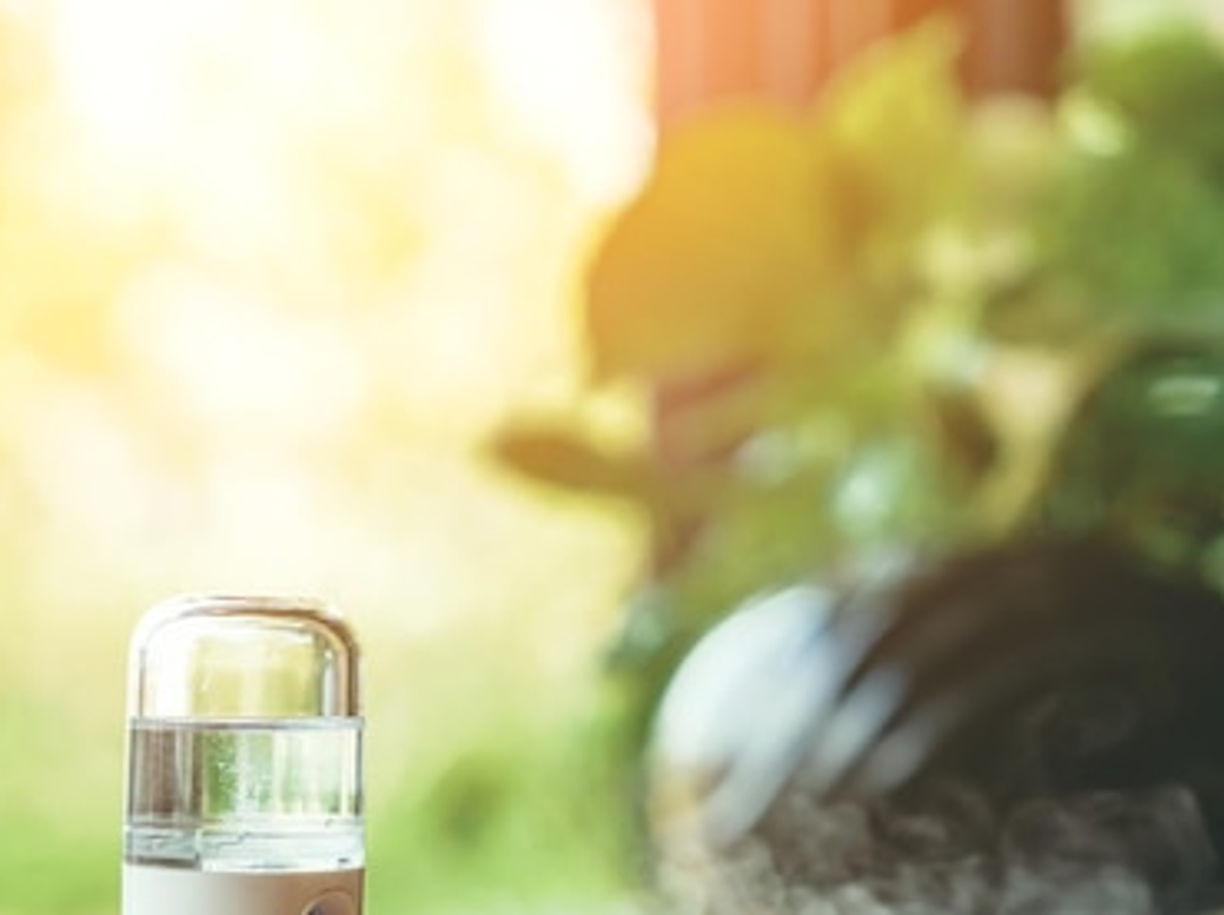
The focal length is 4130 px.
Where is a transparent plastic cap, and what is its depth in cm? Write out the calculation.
Position in the image: (243, 737)
Opposite edges: (237, 598), (253, 870)
Apparent size = √((253 - 237)² + (870 - 598)²) = 272 px
Actual size ≈ 4.7 cm
Distance from the camera = focal length × actual size / apparent size = 4130 × 4.7 / 272 = 71.4 cm
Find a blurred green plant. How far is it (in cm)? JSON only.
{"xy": [1089, 343], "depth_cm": 109.0}
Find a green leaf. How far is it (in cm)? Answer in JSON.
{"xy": [1152, 243], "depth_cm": 109.1}
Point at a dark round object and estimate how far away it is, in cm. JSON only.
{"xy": [1003, 754], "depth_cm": 100.1}
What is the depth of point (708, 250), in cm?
110.8
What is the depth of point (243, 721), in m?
0.712
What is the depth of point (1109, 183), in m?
1.097
